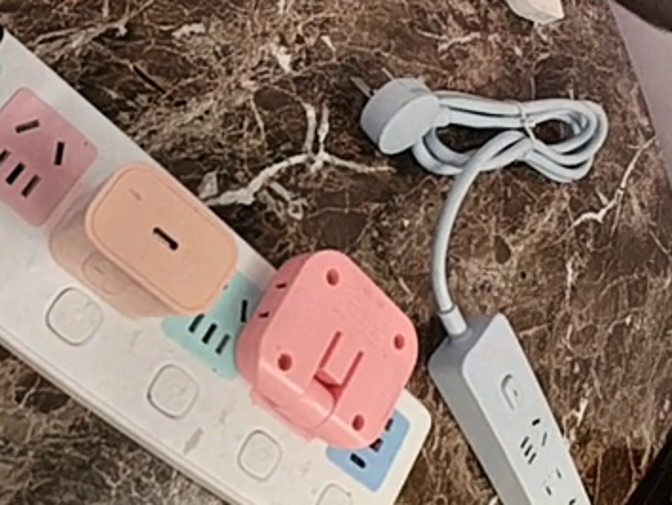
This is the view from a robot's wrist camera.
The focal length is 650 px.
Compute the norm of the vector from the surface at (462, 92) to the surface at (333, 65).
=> 0.082 m.
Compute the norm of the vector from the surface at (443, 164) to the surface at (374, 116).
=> 0.054 m.
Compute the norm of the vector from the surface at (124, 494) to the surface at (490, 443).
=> 0.188 m.
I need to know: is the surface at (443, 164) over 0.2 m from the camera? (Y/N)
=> Y.
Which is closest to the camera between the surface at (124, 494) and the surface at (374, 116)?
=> The surface at (124, 494).
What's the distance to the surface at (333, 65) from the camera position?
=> 0.307 m.
